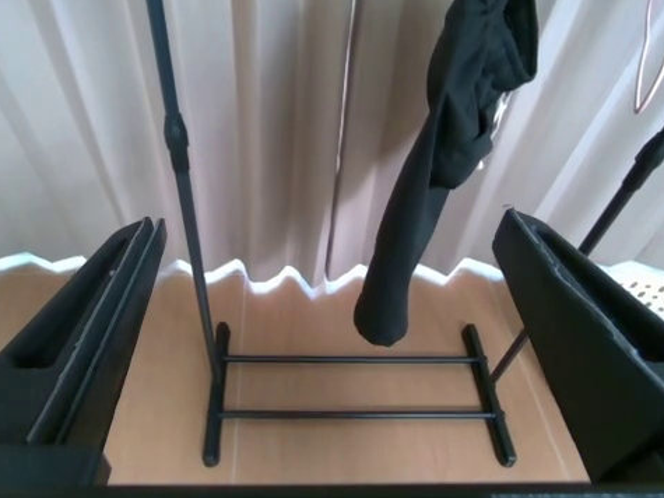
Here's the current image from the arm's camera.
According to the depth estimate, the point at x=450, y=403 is 135 centimetres from the camera.
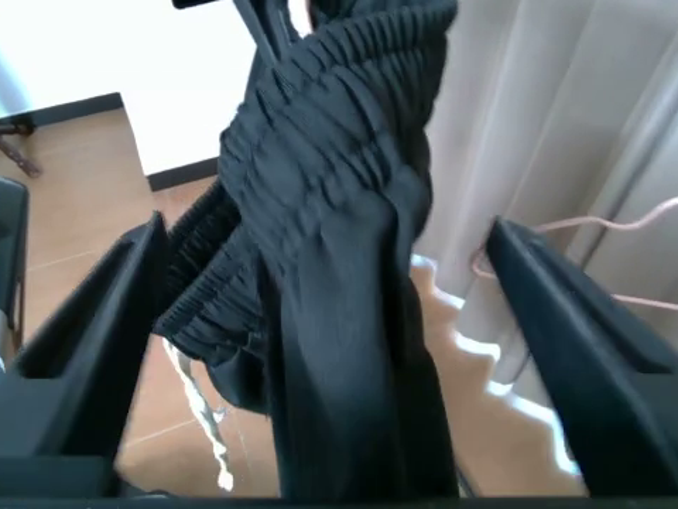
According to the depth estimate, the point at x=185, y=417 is 126 centimetres from the camera.
